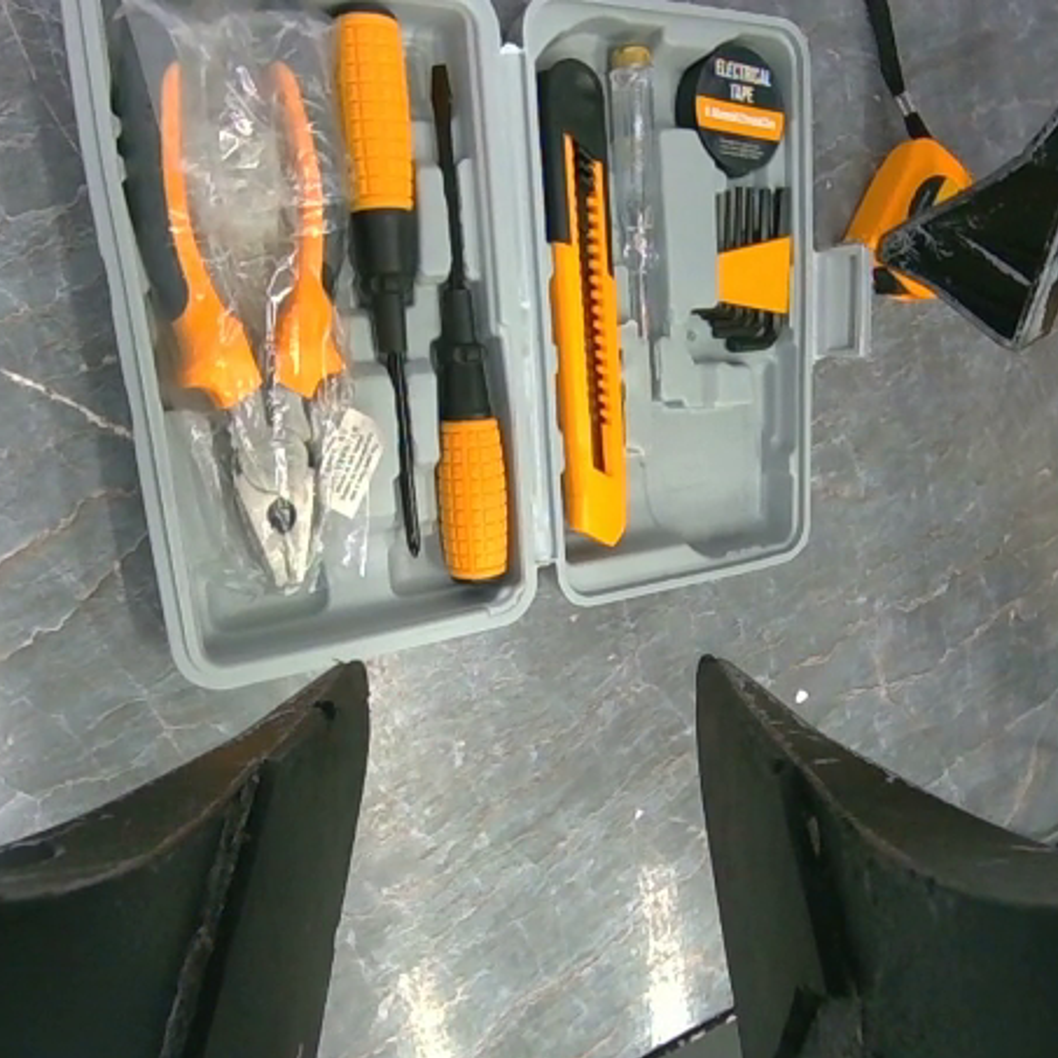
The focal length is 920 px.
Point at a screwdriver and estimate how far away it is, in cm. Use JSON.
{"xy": [472, 468], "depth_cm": 29.6}
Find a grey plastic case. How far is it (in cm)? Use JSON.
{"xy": [718, 449], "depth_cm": 37.1}
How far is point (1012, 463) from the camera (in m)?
0.476
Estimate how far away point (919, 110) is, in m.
0.400
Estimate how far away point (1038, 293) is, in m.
0.306
